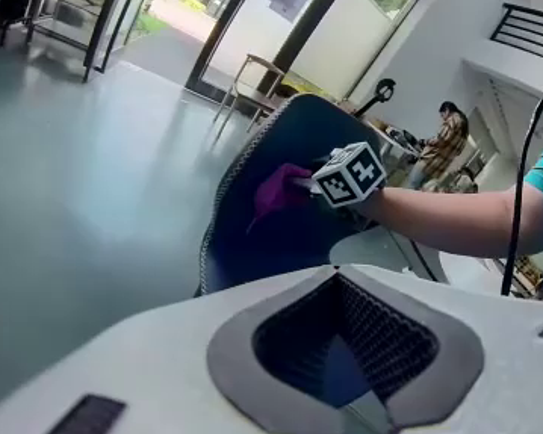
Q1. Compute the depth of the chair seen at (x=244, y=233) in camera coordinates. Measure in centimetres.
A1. The depth is 55.0 centimetres.

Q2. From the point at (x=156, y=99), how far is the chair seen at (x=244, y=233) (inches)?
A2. Somewhere around 71.9 inches.

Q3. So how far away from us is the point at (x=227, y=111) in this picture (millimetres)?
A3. It's roughly 2367 millimetres from the lens.

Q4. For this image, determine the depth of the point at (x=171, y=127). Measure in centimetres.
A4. The depth is 160.8 centimetres.

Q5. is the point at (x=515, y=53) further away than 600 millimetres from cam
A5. yep

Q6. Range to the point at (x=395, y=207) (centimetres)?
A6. About 34.7 centimetres.

